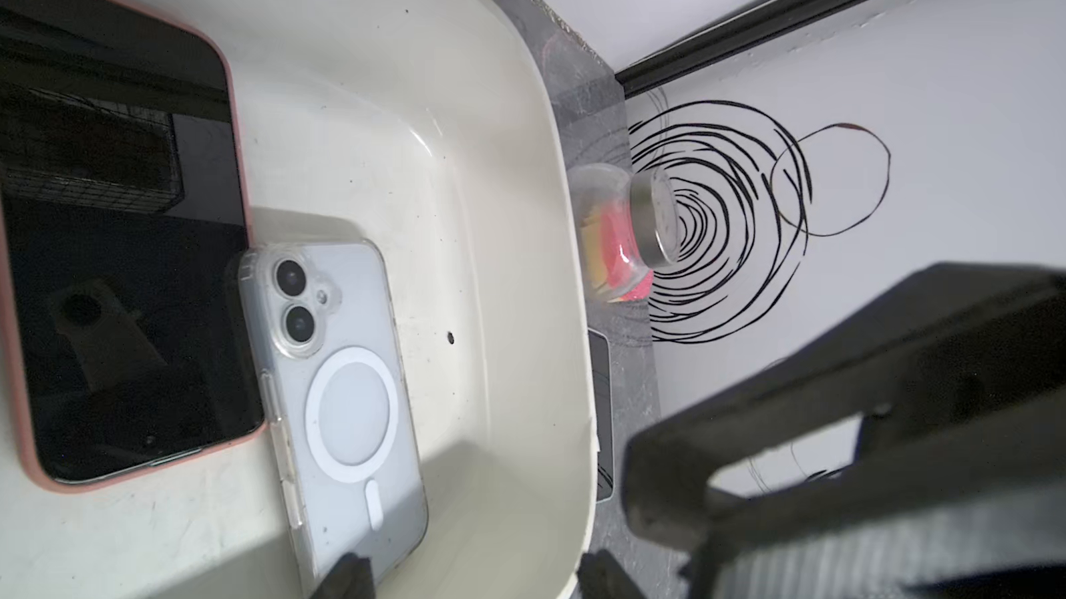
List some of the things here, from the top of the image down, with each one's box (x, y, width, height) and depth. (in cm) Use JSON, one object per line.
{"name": "clear jar with lid", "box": [568, 164, 109, 138], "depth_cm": 32.0}
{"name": "clear-cased white smartphone", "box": [237, 242, 190, 352], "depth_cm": 19.2}

